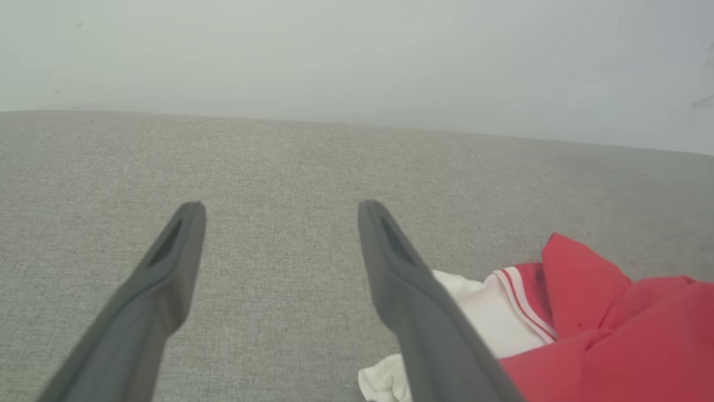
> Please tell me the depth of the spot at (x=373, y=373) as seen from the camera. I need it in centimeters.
22cm.
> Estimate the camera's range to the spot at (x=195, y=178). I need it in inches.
13in.
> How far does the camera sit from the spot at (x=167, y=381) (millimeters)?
191mm.
